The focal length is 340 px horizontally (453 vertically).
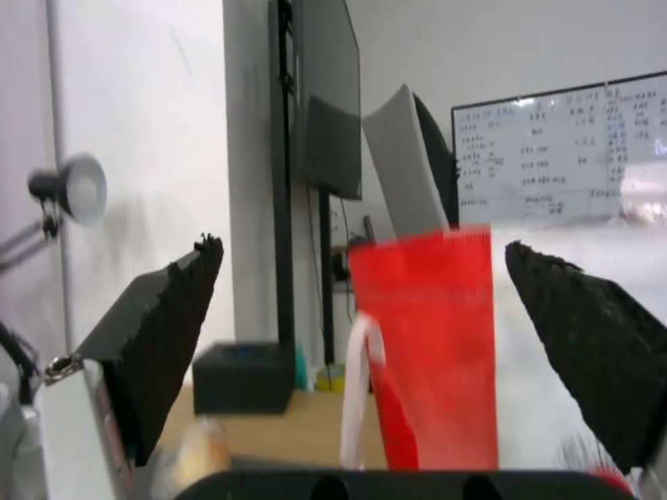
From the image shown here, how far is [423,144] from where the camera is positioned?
164.4cm

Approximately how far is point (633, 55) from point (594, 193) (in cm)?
80.5

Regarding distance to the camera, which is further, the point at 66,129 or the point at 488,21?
the point at 488,21

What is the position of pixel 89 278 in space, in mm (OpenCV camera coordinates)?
(-717, 59, 986)

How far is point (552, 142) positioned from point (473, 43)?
0.85 meters

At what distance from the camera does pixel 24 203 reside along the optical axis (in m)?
0.97

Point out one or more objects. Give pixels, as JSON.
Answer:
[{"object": "takeout bag", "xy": [431, 334]}]

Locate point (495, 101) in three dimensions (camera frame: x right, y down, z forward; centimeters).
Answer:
(123.2, -86.2, 258.0)

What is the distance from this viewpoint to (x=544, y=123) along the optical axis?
98.60 inches

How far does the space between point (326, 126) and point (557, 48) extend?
2395 mm

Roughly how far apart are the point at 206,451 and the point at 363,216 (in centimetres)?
269.1

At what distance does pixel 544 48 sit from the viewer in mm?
2595

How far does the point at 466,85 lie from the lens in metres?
2.75

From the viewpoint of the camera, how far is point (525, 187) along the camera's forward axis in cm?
253.1

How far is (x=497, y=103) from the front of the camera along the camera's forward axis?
2.59 meters

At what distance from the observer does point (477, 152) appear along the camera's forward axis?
262.3 cm

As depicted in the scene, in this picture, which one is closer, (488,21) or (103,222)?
(103,222)

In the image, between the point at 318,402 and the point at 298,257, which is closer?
the point at 318,402
